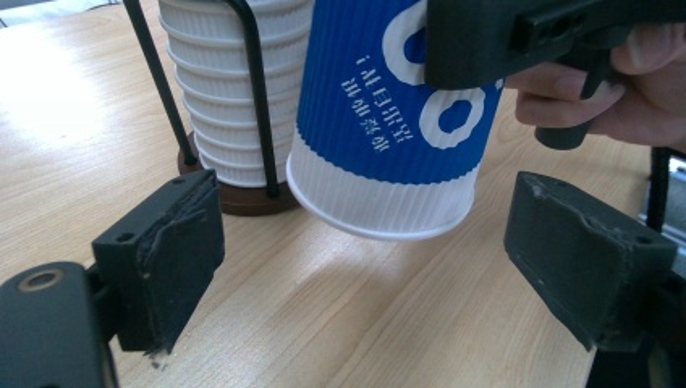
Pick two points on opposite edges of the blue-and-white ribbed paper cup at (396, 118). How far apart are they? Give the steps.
True size ≈ 6.3 cm
Edges: (300, 102), (488, 134)
Size in pixels = √((488 - 300)² + (134 - 102)²) = 191 px
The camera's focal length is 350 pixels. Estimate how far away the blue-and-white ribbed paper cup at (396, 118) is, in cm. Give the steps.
Depth = focal length · true size / size in pixels = 350 · 6.3 / 191 = 11.5 cm
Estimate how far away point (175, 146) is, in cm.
26.1
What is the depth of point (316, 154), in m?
0.118
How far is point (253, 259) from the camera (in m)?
0.197
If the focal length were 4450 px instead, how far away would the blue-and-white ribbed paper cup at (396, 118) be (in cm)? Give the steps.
Depth = focal length · true size / size in pixels = 4450 · 6.3 / 191 = 146.8 cm
